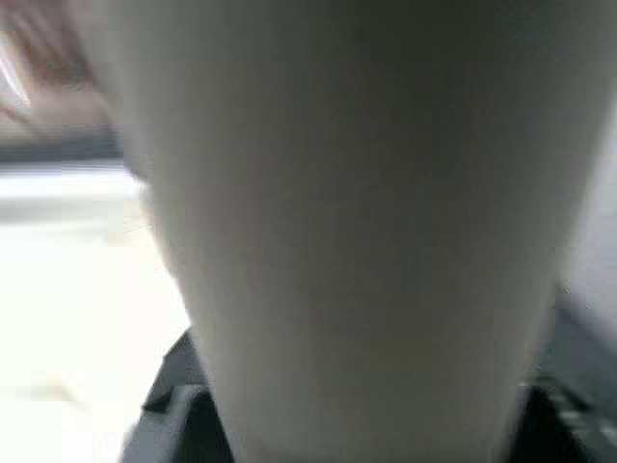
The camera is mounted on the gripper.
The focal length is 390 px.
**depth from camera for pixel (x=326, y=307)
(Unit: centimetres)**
Around 4.4 centimetres

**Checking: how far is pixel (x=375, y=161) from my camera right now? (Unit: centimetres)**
Around 3.6 centimetres

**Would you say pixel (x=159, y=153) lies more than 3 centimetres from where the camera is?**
Yes

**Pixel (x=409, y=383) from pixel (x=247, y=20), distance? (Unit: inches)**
Around 1.8 inches

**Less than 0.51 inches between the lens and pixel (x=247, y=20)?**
No

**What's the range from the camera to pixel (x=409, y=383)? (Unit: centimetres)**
Around 5.0 centimetres

